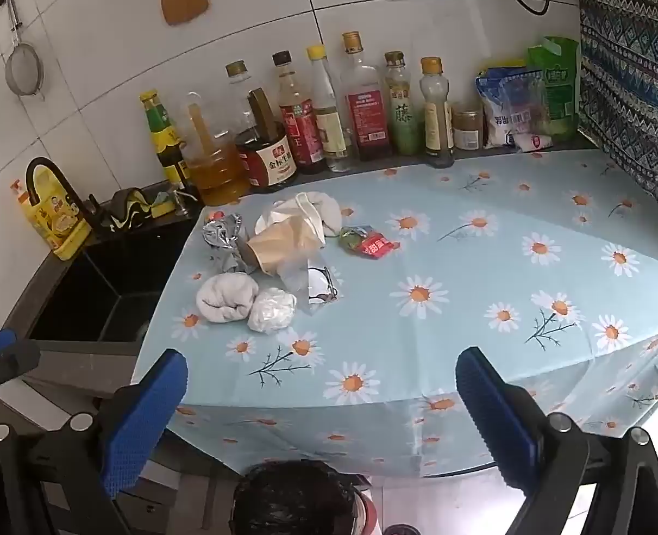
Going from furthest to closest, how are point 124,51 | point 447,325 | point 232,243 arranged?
point 124,51, point 232,243, point 447,325

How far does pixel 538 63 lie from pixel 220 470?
61.07 inches

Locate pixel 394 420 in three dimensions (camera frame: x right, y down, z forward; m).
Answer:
(0.074, 0.172, 0.345)

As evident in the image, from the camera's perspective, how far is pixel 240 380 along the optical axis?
0.357m

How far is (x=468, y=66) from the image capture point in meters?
0.536

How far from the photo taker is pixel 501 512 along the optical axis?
2.488ft

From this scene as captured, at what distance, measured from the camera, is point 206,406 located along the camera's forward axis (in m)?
0.347

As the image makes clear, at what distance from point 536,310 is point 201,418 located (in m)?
0.435

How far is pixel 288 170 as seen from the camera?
0.628 m

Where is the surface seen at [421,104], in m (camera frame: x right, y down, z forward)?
(0.180, -0.314, 0.573)

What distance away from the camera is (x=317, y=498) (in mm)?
609

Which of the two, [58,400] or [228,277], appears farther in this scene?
[58,400]

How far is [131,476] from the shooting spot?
68 millimetres

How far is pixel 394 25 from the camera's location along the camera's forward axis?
494 mm

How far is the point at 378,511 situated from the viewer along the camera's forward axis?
2.861 ft

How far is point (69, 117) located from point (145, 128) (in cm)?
24.7

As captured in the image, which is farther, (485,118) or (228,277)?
(485,118)

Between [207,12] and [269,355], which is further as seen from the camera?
[207,12]

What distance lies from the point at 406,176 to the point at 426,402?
403 millimetres

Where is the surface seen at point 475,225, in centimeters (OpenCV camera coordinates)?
(21.2, -6.0, 44.9)

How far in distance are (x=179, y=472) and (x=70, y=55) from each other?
142.6 cm

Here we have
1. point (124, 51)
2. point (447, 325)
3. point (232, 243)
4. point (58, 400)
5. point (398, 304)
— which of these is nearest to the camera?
point (447, 325)

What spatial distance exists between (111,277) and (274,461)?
2.105ft
